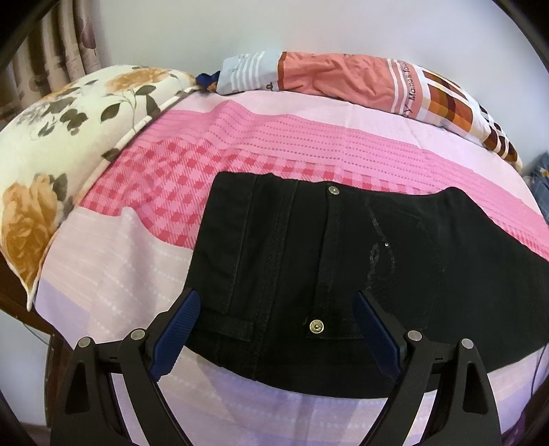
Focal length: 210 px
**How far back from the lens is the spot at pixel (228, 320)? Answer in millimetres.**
126 millimetres.

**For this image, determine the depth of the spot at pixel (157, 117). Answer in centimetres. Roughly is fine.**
36 centimetres.

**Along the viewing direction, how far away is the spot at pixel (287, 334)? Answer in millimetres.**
129 millimetres.

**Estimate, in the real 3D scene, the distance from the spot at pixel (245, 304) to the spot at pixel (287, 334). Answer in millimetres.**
35 millimetres.

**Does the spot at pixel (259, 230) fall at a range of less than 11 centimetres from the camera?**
No.

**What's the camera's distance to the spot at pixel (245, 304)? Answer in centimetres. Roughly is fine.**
13 centimetres.

